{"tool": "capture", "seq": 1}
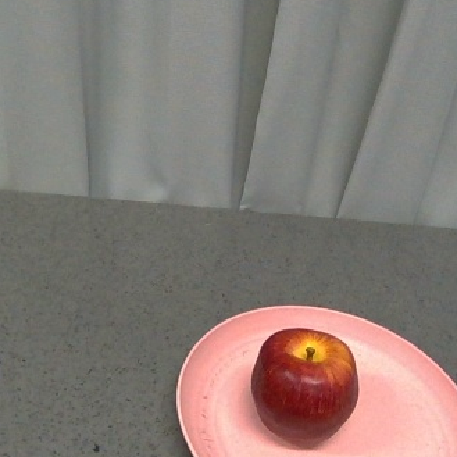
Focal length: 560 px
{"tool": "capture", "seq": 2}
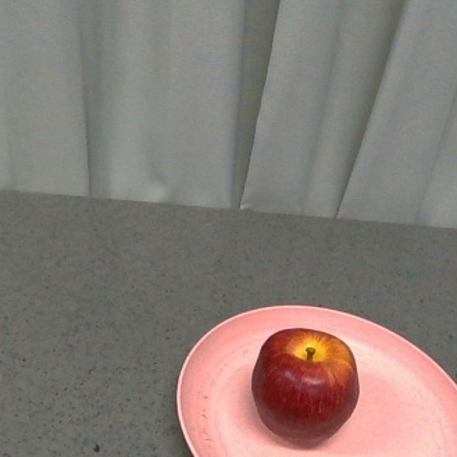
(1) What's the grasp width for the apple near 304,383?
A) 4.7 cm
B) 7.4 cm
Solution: B
